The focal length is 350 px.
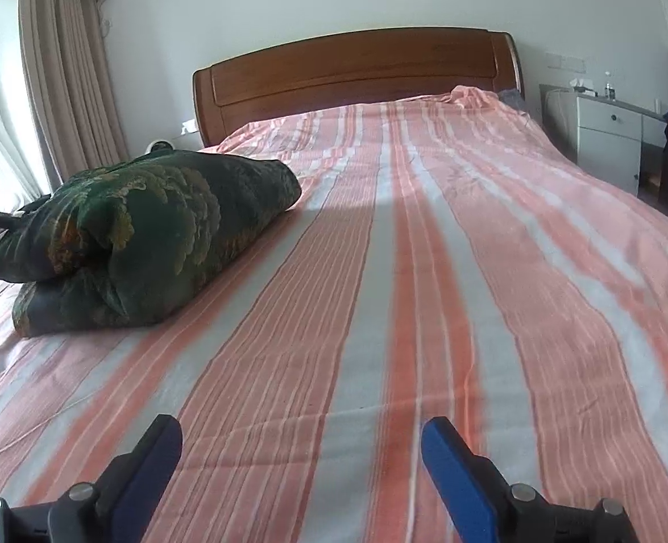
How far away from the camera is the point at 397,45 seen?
152.9 centimetres

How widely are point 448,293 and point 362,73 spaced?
1699 mm

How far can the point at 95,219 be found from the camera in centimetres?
23.6

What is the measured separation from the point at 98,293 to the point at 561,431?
1.138ft

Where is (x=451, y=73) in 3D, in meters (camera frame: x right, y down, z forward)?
(0.615, -1.023, 1.522)

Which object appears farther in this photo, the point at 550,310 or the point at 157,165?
the point at 157,165

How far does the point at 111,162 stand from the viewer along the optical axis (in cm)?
202.7

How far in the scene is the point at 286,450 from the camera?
152mm

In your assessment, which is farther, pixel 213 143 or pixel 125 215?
pixel 213 143

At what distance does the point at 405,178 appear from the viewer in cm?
63.5

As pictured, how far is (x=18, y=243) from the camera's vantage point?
24.4 centimetres

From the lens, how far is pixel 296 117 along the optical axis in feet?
5.191

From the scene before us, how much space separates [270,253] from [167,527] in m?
0.300

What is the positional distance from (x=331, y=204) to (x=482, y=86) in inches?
60.35

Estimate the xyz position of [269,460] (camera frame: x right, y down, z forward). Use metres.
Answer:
(-0.030, 0.089, 0.147)

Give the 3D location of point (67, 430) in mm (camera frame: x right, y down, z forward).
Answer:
(-181, 102, 170)

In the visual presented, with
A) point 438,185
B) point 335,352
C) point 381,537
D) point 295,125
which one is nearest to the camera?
point 381,537

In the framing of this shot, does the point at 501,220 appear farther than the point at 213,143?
No

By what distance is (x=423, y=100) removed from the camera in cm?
150.7

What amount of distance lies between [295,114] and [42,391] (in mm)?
1795

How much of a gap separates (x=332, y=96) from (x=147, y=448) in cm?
185.7

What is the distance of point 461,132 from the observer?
1.282 meters

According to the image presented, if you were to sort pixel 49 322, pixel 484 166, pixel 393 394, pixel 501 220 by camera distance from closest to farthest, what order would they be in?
pixel 393 394, pixel 49 322, pixel 501 220, pixel 484 166
